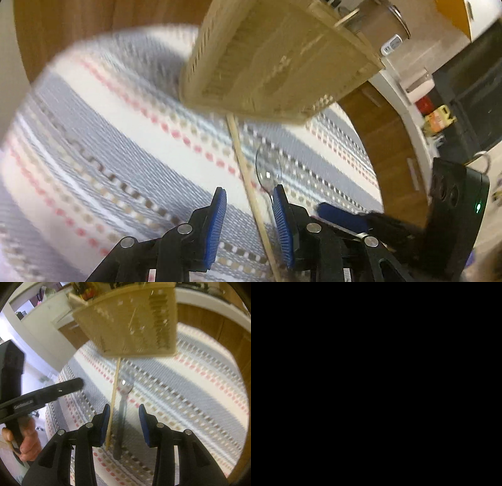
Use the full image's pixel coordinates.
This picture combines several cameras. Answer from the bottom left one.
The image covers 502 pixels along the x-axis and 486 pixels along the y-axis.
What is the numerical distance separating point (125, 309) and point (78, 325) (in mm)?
537

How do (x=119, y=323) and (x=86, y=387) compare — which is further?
(x=86, y=387)

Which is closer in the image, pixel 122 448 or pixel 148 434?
pixel 148 434

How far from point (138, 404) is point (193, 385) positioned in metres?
0.107

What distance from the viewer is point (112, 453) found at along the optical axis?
0.450ft

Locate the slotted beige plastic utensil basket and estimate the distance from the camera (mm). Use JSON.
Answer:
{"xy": [133, 321], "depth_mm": 130}

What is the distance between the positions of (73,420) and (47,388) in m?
0.140

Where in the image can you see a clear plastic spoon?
(123,398)

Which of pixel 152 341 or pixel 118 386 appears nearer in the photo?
pixel 152 341

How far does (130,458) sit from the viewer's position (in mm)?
125

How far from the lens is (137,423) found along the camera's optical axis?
0.491 feet

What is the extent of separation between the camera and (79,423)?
0.187 metres

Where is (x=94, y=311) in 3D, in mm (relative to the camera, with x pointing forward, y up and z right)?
(120, 118, -50)

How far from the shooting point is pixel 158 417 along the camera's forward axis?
0.142 metres

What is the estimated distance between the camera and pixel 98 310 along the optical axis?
0.388 ft

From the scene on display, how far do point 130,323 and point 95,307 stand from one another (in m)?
0.065

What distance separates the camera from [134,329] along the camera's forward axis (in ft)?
0.479

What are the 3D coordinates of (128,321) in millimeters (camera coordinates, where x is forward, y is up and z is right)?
(132, 100, 6)

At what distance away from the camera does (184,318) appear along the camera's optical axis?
0.845 feet
